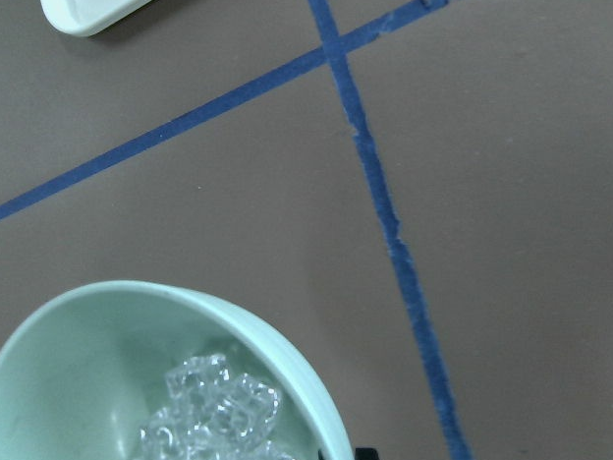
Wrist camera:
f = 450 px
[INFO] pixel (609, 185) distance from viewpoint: 20 cm
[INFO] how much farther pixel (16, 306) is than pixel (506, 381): 11 cm
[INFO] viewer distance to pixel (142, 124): 28 cm
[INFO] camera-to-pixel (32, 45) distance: 31 cm
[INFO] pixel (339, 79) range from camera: 24 cm
